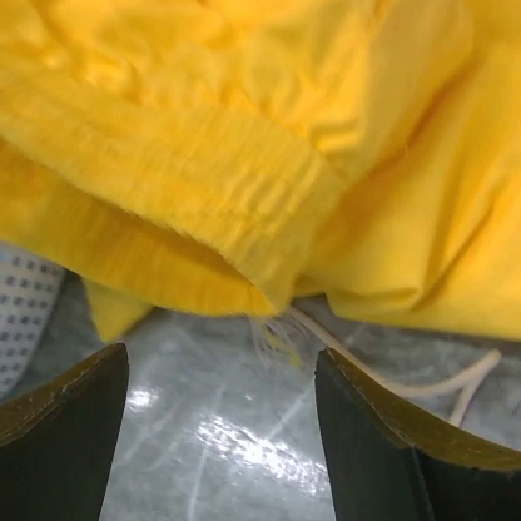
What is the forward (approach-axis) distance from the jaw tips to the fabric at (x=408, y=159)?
Around 9.1 centimetres to go.

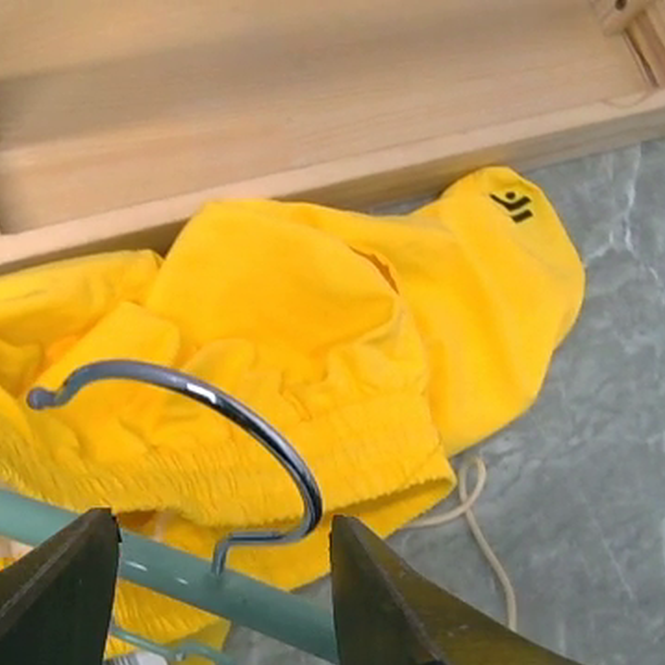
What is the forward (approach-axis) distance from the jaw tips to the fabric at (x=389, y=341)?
Around 18.2 centimetres to go.

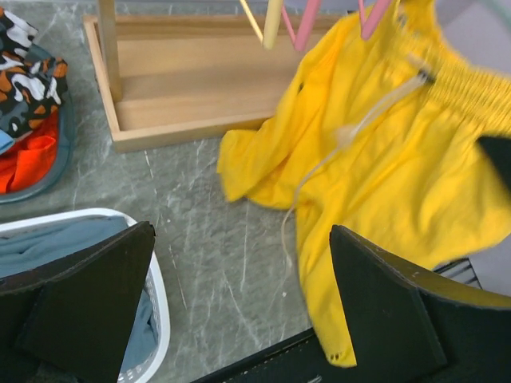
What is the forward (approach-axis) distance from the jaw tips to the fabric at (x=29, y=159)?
Around 21.5 centimetres to go.

